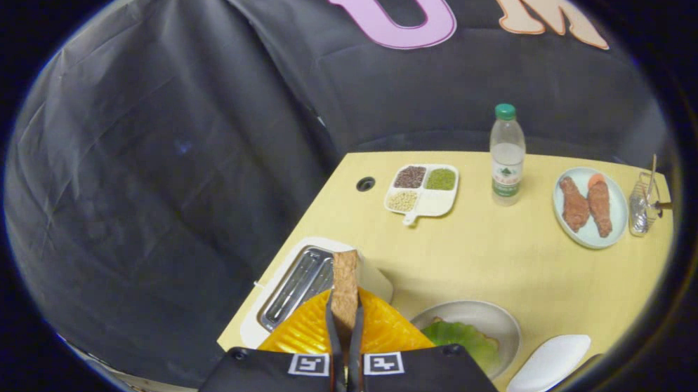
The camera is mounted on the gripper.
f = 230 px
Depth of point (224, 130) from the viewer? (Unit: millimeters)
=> The camera is 631 millimeters from point (224, 130).
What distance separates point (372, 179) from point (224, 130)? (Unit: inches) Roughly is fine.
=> ~20 inches
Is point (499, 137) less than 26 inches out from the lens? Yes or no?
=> Yes
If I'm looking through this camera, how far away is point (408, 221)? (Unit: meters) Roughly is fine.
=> Approximately 0.45 meters.
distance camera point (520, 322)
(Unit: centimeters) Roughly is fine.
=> That's 21 centimeters.
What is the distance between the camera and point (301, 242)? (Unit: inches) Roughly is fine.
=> 12 inches or so.
